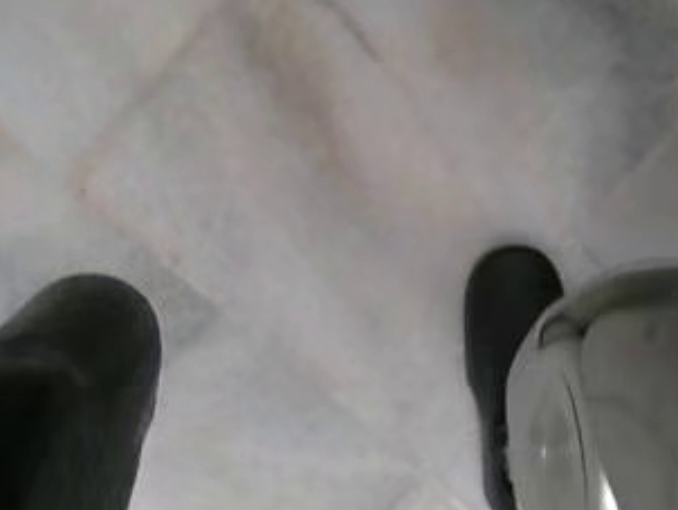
Tell me the distance from the viewpoint to the tiled floor @ (342, 10). Measure in meters. Answer: 0.595
How far away from the viewer does the surface at (180, 232) sit? Measure in meters. Answer: 0.612
Checking: how far is the surface at (218, 228) from my camera right now? Measure in meters. Answer: 0.610
Tell me the distance from the camera to the surface at (620, 205). Measure in meters. Answer: 0.594
What's the depth of the surface at (50, 261) in this frame? Measure in meters. Answer: 0.619
The tiled floor @ (342, 10) is how far from the surface at (180, 232)? Measure in meters. Answer: 0.181
How far is the surface at (580, 205) from the surface at (218, 228)? Measure in meters. Answer: 0.240
